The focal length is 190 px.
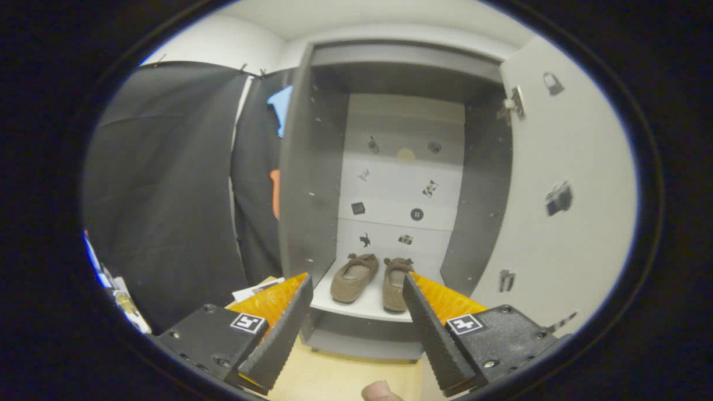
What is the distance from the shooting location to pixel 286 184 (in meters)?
0.286

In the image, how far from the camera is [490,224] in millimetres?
298

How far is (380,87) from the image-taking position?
0.463m

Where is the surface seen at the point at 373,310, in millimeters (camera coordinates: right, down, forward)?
(39, 285, 362)

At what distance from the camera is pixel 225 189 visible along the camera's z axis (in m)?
0.875

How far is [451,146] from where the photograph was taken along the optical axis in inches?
19.27

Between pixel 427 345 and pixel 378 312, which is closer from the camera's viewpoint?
pixel 427 345

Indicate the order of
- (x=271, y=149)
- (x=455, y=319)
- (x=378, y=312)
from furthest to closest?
(x=271, y=149) → (x=378, y=312) → (x=455, y=319)

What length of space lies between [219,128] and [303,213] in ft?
2.961

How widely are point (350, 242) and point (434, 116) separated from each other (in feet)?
1.724

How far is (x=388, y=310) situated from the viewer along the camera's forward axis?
1.184 ft

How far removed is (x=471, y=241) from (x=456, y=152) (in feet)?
0.962

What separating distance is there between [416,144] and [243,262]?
119.6 centimetres

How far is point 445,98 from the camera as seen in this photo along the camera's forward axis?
454 millimetres

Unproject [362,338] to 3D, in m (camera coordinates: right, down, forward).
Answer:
(0.015, 0.455, 0.410)

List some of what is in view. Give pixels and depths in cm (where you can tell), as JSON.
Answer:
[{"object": "cabinet door", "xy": [561, 166]}, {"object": "hinge", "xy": [514, 105]}, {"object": "light wooden floor", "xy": [339, 376]}, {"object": "person", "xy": [380, 396]}, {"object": "shoe cabinet", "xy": [313, 166], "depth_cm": 37.2}]

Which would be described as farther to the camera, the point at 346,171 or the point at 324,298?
the point at 346,171

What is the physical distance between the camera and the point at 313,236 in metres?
0.406
